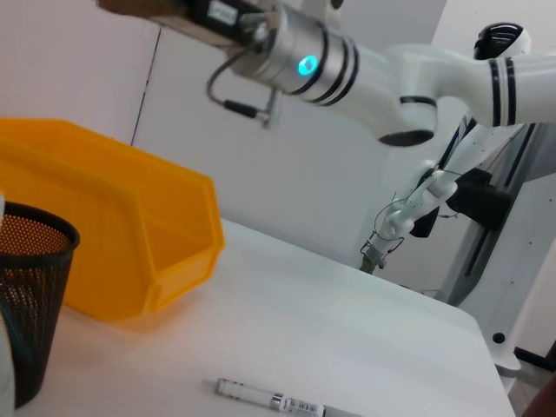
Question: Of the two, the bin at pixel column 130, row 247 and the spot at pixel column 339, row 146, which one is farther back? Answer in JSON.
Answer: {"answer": "spot at pixel column 339, row 146"}

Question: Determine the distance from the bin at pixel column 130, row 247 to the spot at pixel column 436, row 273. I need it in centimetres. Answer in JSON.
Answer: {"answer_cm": 225.4}

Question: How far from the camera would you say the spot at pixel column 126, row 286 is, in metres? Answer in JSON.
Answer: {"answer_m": 0.419}

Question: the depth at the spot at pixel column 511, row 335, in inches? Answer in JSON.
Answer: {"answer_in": 76.6}

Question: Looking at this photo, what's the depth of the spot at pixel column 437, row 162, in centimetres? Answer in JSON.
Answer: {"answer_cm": 202.4}

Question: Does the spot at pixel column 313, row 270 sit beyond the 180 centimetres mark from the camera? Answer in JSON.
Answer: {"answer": false}

